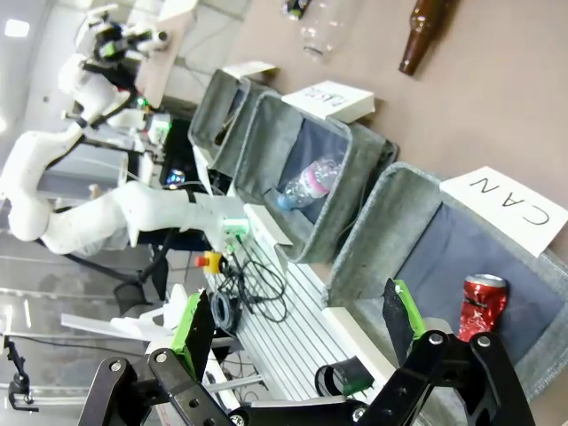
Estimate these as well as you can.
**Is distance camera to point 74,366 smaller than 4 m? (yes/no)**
Yes.

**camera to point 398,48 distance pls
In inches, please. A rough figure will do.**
18 in.

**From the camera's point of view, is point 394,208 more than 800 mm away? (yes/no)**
No.

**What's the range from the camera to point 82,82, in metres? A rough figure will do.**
0.67 m.

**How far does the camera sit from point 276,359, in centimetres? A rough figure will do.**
85 cm.

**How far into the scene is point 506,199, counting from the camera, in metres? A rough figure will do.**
0.27 m.

